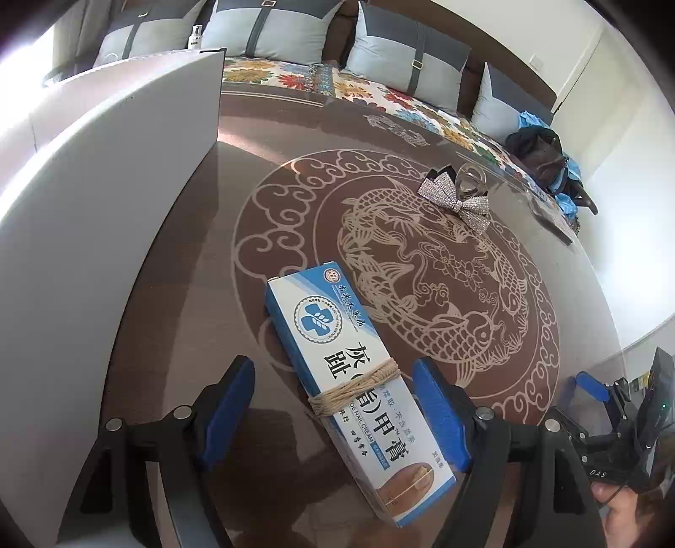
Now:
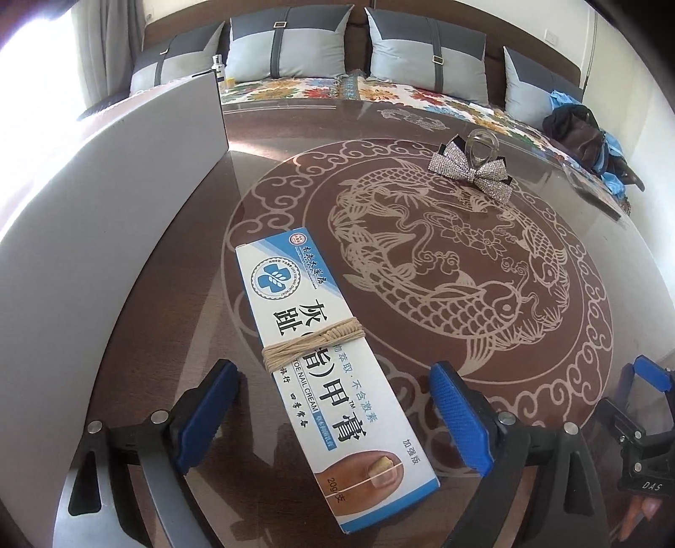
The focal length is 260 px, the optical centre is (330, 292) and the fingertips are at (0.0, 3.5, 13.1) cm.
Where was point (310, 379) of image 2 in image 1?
[364, 416]
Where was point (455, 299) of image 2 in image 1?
[447, 328]
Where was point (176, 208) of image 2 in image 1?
[168, 207]
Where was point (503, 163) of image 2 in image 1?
[487, 199]
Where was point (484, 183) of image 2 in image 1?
[466, 214]
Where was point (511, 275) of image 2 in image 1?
[486, 306]
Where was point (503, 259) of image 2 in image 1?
[480, 290]
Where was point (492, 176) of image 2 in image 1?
[475, 210]
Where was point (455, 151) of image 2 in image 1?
[446, 181]
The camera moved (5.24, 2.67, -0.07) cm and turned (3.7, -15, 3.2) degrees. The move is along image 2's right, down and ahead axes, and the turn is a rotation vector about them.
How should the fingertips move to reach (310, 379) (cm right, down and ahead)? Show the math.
In image 1: (364, 416)
Lens distortion: small
With the camera's turn undone = (364, 416) rotated by (-3.7, 15, -3.2) degrees = (449, 444)
Disparity in x = 449 - 310 = 139 px
Pixels from centre = 449 - 330 = 119 px
Depth = (focal length * move right - pixels from centre * move ahead) / disparity = (260 * 5.24 - 119 * (-0.07)) / 139 = (1362.4 - (-8.33)) / 139 = 1370.73 / 139 = 9.9 cm
Right of the camera = (x - centre x) * depth / focal length = (310 - 330) * 9.9 / 260 = -0.8 cm
Down from the camera = (y - centre y) * depth / focal length = (379 - 292) * 9.9 / 260 = 3.3 cm
From the fingertips = (right, down, depth) - fingertips = (-0.8, 3.3, 9.9) - (0.0, 3.5, 13.1) = (-0.8, -0.2, -3.2) cm
If I closed now, would that point be between the fingertips? maybe
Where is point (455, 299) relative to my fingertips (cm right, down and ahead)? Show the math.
In image 1: (447, 328)
Lens distortion: small
With the camera's turn undone = (447, 328) rotated by (-3.7, 15, -3.2) degrees = (547, 343)
Disparity in x = 547 - 455 = 92 px
Pixels from centre = 547 - 330 = 217 px
Depth = (focal length * move right - pixels from centre * move ahead) / disparity = (260 * 5.24 - 217 * (-0.07)) / 92 = (1362.4 - (-15.19)) / 92 = 1377.59 / 92 = 15.0 cm
Right of the camera ~ 7.8 cm
Down from the camera ~ 0.4 cm
From the fingertips = (right, down, depth) - fingertips = (7.8, 0.4, 15.0) - (0.0, 3.5, 13.1) = (7.8, -3.1, 1.9) cm
If I closed now, would that point be between the fingertips? no
